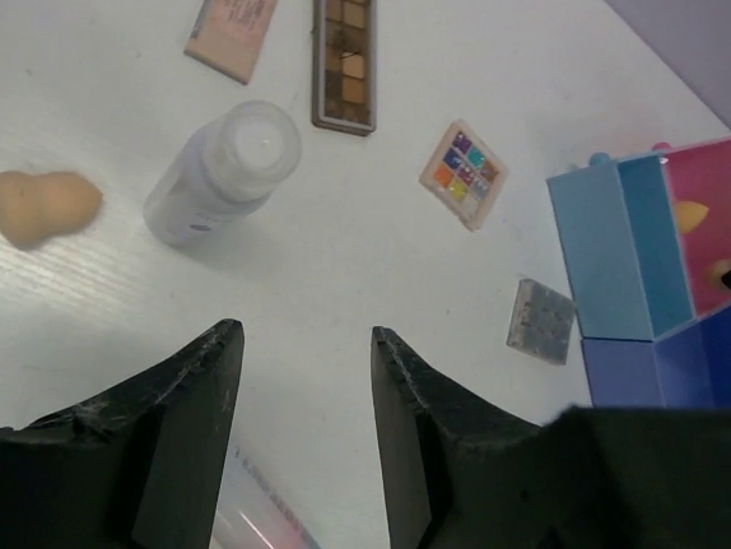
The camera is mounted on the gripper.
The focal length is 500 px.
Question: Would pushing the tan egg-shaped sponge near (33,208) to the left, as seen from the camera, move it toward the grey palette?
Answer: no

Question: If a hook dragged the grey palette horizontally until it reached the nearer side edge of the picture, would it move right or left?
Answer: right

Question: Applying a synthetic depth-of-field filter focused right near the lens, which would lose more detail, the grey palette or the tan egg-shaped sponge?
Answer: the grey palette

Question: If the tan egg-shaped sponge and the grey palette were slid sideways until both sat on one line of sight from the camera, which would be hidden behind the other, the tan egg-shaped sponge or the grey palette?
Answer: the grey palette

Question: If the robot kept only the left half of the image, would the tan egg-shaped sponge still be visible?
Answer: yes

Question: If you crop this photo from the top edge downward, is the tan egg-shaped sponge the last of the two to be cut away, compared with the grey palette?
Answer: no

